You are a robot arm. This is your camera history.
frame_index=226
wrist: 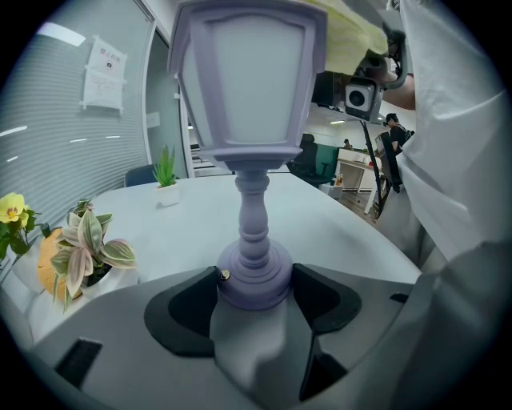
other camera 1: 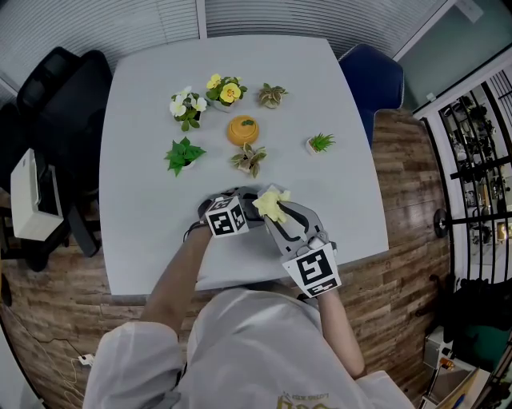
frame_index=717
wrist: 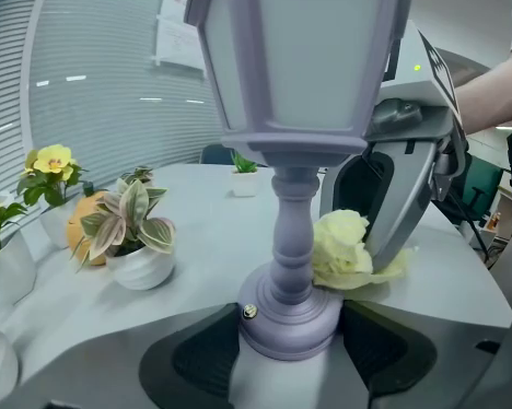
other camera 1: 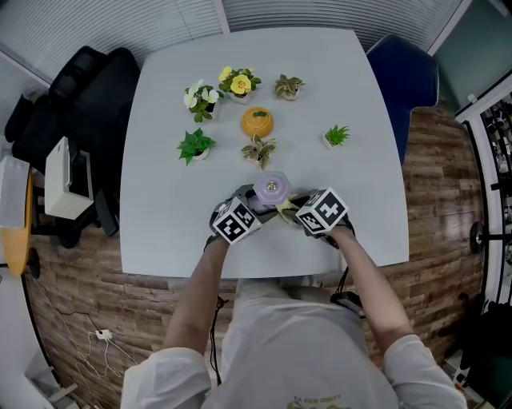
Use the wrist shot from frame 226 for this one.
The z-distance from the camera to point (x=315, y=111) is 2611 millimetres.
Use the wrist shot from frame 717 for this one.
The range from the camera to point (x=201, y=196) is 340 millimetres.
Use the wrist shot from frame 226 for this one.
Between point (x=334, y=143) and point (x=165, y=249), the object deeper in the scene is point (x=334, y=143).
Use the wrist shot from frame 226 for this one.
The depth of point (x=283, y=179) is 424 millimetres.
